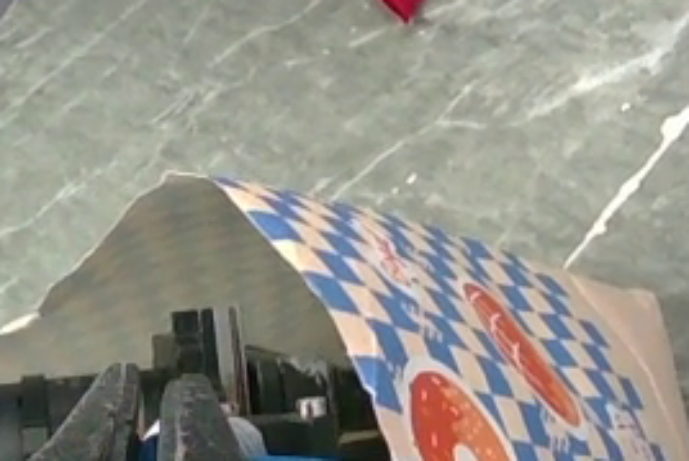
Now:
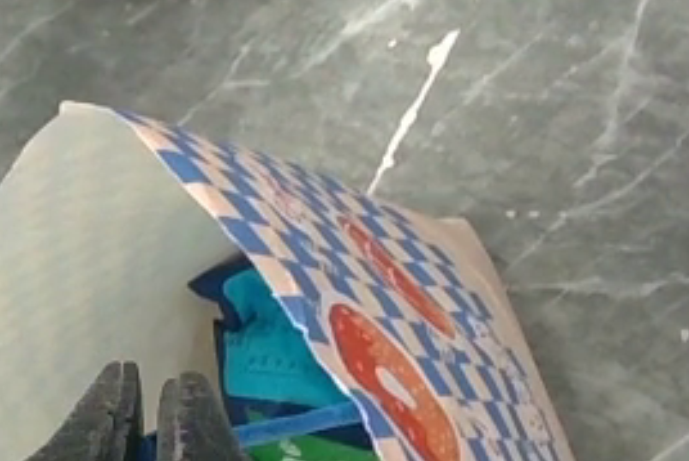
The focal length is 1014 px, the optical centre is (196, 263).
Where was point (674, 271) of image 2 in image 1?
out of view
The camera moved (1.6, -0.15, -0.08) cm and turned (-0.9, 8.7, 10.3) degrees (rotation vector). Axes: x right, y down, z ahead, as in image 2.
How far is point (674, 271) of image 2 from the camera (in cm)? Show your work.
Match in image 1: out of view, so can't triangulate
Depth by eye ~ 43.6 cm
